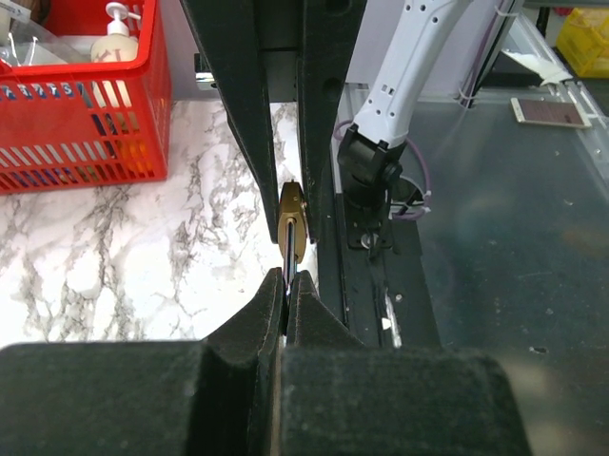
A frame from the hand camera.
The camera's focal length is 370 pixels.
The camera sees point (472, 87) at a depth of 760 mm.
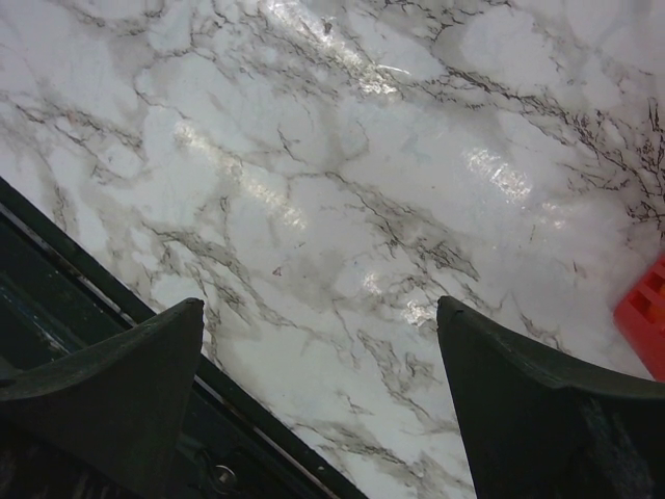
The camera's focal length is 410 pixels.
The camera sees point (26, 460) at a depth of 65 mm.
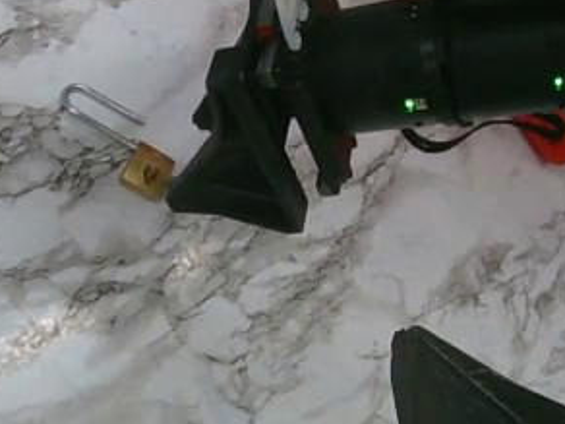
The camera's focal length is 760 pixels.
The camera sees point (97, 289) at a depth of 422 mm.
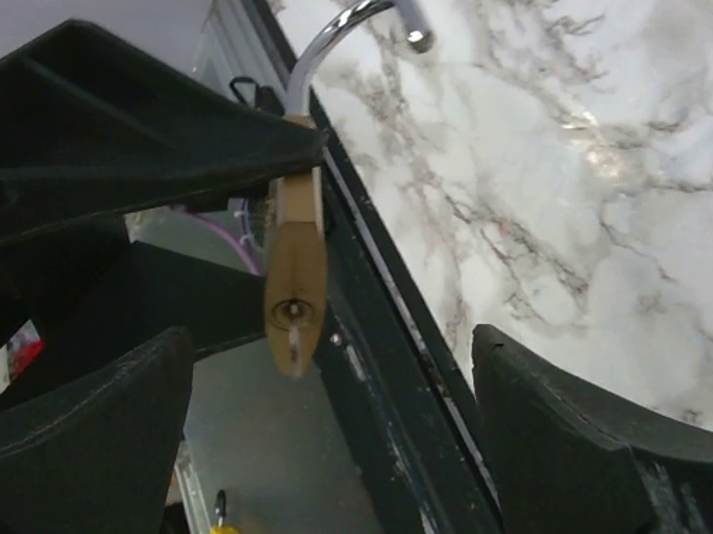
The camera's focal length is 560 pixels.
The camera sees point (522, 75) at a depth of 352 mm.
